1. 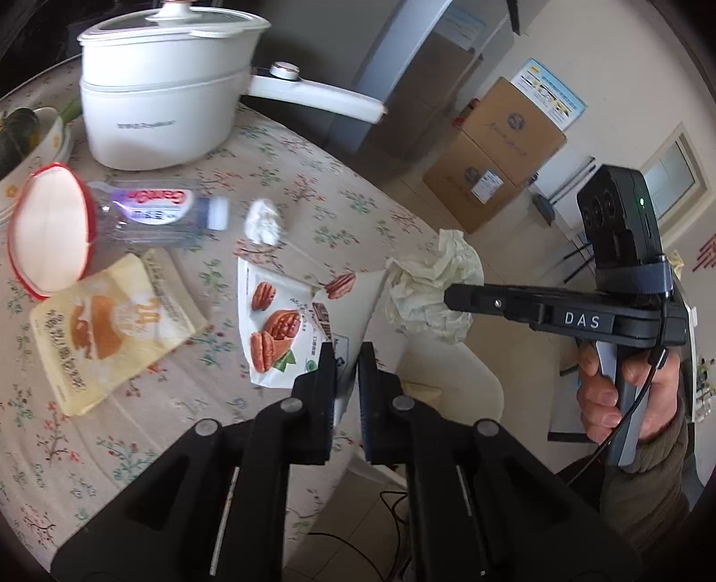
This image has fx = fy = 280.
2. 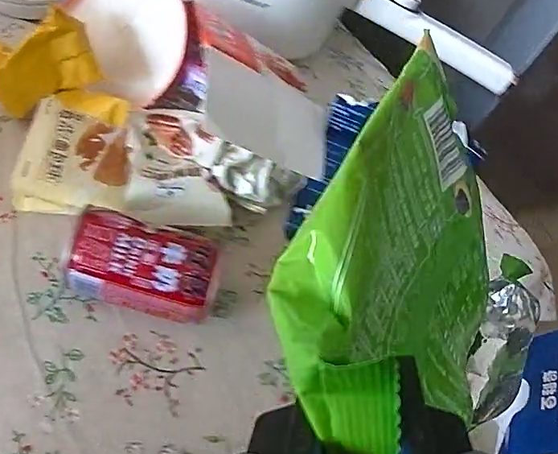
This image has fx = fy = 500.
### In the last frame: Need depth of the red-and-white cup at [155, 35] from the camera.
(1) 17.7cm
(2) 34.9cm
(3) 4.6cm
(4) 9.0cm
2

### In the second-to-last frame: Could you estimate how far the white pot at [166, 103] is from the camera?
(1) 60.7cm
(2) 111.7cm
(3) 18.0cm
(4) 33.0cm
3

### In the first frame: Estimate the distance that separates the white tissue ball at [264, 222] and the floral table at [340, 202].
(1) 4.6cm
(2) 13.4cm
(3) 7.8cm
2

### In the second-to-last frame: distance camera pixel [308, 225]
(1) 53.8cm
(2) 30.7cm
2

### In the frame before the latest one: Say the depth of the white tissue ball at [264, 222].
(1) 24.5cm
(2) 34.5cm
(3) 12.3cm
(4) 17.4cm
1

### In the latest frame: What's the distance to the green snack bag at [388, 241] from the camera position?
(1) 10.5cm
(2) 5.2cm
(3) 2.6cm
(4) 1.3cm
1

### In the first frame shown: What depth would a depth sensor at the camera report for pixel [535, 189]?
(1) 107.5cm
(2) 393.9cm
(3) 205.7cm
3

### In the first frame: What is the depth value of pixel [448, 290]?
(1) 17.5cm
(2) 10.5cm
1

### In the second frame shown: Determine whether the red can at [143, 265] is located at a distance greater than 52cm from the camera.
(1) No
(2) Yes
1

